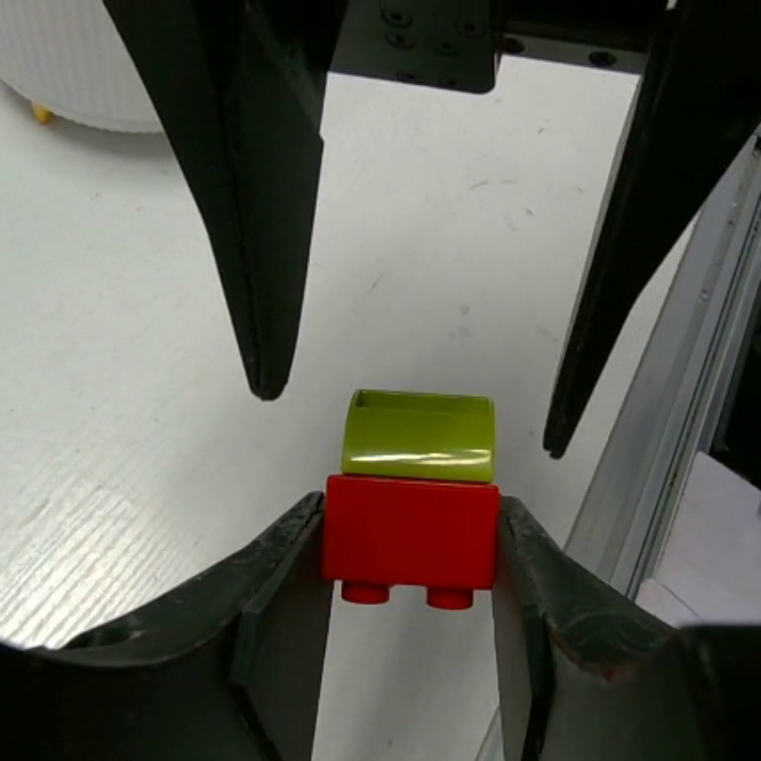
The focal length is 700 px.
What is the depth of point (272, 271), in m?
0.14
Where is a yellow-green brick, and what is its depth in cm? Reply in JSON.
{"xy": [418, 432], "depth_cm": 14.7}
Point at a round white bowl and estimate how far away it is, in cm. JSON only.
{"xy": [61, 63], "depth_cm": 31.9}
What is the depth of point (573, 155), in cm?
49.3
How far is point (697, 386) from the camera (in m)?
0.43
